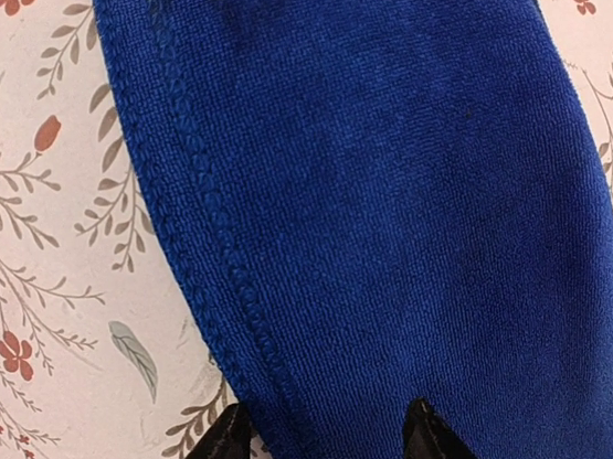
Q1. Tell me the distance from the camera to the spot at (535, 30). Answer in a sentence.
A1. The camera's distance to the spot at (535, 30) comes out to 8.2 cm.

Q2. What's the front-to-back distance from the spot at (157, 13) to the spot at (432, 348), relative to the camera? Use a full sentence.
A2. The additional distance from the camera to the spot at (432, 348), beyond the spot at (157, 13), is 2.3 cm.

Q3. Estimate how far from the lens the spot at (182, 415) is. Use a full sentence.
A3. The range from the camera to the spot at (182, 415) is 9.2 cm.

Q4. Quick one: depth of the spot at (230, 360)? Use a full sentence.
A4. The estimated depth of the spot at (230, 360) from the camera is 9.0 cm.

Q5. If I'm looking through this camera, how far away is the spot at (361, 388)? Use a full sentence.
A5. The z-distance from the camera to the spot at (361, 388) is 9.6 cm.

